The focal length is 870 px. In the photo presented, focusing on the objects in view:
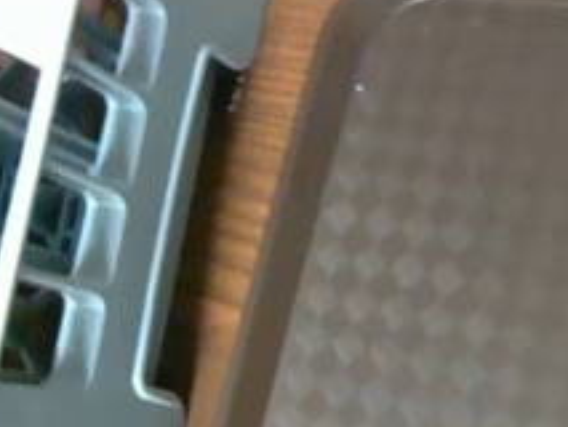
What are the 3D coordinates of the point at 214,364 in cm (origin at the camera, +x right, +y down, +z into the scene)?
(-2.9, 6.6, 39.2)

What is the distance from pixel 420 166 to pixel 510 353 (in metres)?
0.090

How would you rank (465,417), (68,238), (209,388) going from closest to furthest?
(465,417) → (68,238) → (209,388)

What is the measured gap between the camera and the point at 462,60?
1.214ft

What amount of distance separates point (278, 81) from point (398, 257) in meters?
0.107

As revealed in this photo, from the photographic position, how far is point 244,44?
41.7cm

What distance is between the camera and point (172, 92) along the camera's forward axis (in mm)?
383

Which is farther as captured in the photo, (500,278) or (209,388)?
(209,388)

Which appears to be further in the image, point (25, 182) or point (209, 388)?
point (209, 388)

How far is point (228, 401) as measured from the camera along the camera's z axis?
0.377 metres

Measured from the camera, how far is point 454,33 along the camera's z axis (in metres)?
0.376

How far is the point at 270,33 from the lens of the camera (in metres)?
0.426

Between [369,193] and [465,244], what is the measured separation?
0.165ft

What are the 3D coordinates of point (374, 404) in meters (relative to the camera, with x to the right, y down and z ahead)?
(0.036, 0.077, 0.347)

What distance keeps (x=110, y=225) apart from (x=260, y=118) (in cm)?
8.9

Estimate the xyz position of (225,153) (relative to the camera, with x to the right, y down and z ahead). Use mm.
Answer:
(-24, -27, 421)

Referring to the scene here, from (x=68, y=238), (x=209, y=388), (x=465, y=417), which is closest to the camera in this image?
(x=465, y=417)

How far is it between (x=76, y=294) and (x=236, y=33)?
0.449ft

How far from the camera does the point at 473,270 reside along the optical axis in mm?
342

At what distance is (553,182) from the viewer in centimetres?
33.5

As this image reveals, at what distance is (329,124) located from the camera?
1.289ft

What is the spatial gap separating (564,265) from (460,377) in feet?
0.198

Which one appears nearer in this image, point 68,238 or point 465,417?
point 465,417
